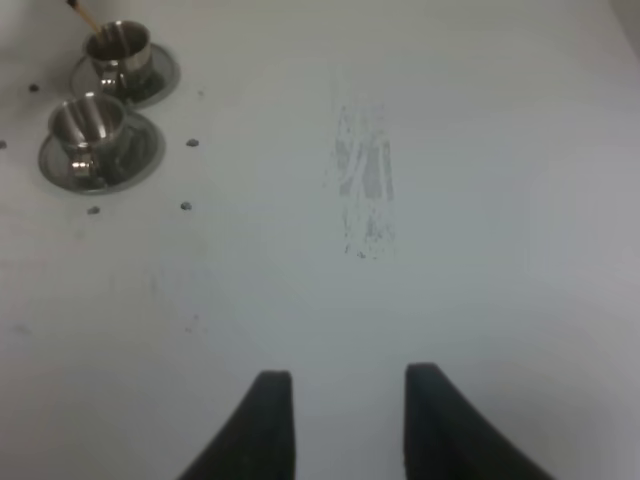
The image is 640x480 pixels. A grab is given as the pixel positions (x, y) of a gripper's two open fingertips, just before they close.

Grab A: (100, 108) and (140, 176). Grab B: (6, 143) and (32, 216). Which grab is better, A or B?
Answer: A

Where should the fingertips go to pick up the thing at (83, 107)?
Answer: [[32, 157], [151, 148]]

